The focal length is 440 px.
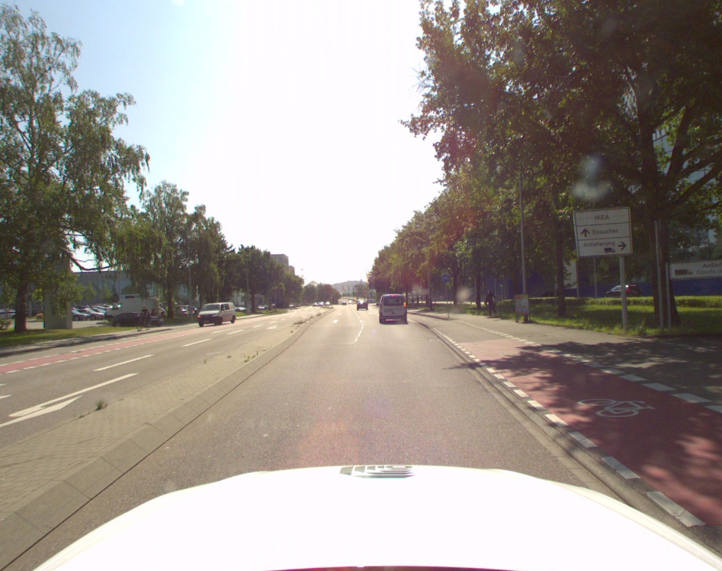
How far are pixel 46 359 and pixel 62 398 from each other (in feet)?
33.9

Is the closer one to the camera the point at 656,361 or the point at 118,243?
the point at 656,361

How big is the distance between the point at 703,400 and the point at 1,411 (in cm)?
1011

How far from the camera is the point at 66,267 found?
108 ft

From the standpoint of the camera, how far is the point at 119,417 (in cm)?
529

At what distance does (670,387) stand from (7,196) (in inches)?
1369

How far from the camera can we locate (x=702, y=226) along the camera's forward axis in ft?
61.9

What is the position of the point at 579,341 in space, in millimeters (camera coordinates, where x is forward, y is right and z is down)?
(11686, 5835, 1489)

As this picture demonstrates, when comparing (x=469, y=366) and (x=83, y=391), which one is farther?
(x=469, y=366)

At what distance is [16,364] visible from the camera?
586 inches

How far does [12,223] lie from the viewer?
27.8m

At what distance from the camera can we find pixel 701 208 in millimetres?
16755

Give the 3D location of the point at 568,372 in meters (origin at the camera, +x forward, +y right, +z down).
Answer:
(7.85, 3.73, 1.54)

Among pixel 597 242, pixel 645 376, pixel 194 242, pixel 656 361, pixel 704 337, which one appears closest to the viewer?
pixel 645 376

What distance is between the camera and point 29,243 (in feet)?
90.7

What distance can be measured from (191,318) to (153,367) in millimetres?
45718

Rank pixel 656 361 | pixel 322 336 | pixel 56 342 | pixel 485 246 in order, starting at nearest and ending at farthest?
pixel 656 361
pixel 322 336
pixel 56 342
pixel 485 246

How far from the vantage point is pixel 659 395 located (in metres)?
5.81

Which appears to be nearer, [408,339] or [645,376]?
[645,376]

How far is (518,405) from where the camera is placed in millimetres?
6036

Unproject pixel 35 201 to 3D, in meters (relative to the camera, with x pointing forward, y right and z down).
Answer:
(31.00, -22.11, -5.63)

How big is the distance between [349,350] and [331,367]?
3.39m

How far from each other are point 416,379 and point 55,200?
29.8 m
